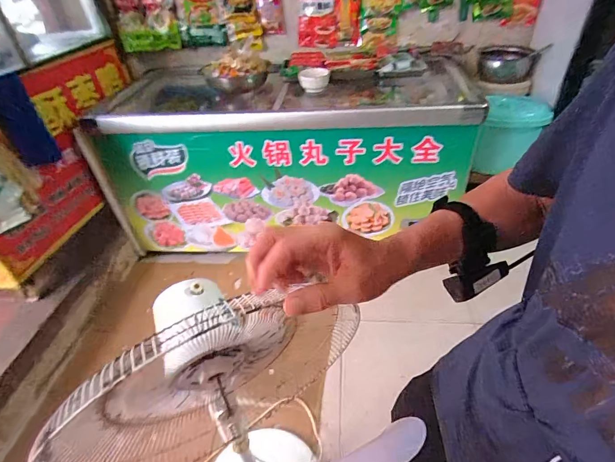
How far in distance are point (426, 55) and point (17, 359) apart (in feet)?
7.01

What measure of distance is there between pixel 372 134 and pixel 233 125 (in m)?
0.57

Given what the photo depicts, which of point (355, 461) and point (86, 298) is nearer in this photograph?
point (355, 461)

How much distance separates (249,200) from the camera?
1.70 meters

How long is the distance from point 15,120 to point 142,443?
1396 mm

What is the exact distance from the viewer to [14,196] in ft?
4.17

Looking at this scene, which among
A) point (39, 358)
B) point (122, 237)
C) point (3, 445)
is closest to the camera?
point (3, 445)

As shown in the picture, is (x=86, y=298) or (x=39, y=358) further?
(x=86, y=298)

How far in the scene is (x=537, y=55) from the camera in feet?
5.29

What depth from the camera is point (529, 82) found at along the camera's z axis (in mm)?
1635

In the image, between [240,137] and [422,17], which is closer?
[240,137]

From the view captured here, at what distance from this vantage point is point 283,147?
1.52 meters

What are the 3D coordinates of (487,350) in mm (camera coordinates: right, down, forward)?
(227, 151, 452)

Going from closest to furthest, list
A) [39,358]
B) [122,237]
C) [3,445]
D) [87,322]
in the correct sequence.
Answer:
1. [3,445]
2. [39,358]
3. [87,322]
4. [122,237]

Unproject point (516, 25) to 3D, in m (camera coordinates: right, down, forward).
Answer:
(0.961, -0.943, 1.641)

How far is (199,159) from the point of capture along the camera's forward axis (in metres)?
1.57

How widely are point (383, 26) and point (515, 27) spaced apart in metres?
0.60

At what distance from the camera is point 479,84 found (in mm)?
1660

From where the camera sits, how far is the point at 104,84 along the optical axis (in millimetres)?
1844

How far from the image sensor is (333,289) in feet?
1.02

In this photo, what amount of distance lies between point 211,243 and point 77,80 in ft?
3.11

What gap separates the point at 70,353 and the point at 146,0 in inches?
65.32

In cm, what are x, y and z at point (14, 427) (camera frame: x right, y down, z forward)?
(-101.7, 68.1, 126.7)
